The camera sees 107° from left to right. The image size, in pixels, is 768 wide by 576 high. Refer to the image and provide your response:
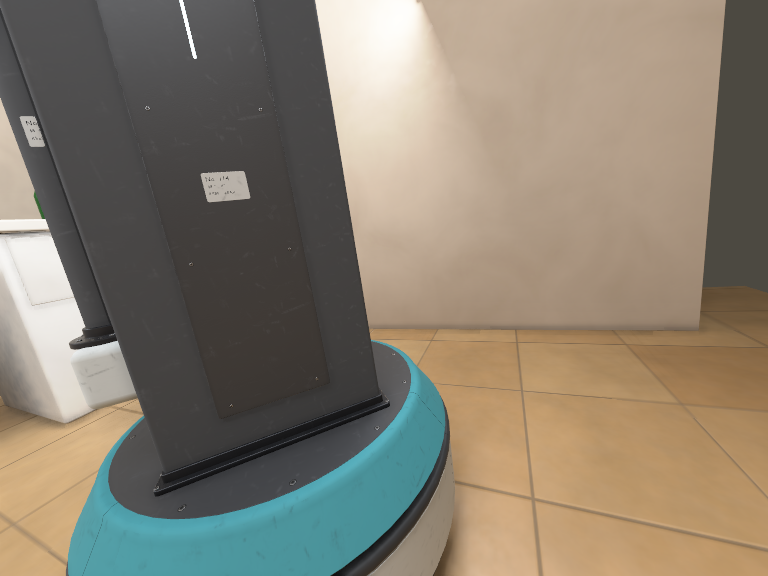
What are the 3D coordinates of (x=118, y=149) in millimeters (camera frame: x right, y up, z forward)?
(-274, 143, 293)

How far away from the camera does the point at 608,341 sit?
3.522 ft

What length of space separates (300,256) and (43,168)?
301mm

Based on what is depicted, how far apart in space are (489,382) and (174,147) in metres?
0.957

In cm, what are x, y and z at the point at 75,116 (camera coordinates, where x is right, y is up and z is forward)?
(-30.2, 16.8, 27.8)

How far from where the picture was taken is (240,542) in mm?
288

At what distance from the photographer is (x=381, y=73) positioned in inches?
49.57

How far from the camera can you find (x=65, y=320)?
41.35 inches

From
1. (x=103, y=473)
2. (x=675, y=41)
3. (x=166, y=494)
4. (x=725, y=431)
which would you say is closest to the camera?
(x=166, y=494)

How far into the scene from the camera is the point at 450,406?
832 mm

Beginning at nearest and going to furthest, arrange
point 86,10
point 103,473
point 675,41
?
point 86,10 < point 103,473 < point 675,41

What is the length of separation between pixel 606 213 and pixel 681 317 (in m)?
0.479

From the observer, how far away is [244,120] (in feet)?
1.080

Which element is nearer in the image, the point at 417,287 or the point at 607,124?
the point at 607,124

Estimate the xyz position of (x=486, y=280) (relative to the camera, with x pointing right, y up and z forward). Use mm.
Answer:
(470, 34, 1299)

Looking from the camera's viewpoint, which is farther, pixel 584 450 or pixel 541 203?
pixel 541 203

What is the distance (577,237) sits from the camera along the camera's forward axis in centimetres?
112.8

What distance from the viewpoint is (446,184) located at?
49.86 inches

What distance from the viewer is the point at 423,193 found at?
51.72 inches

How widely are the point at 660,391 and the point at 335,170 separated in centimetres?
100.2

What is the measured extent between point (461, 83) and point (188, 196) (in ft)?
4.040

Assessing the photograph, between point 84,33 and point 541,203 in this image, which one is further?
point 541,203

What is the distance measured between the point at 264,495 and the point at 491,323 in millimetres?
1206
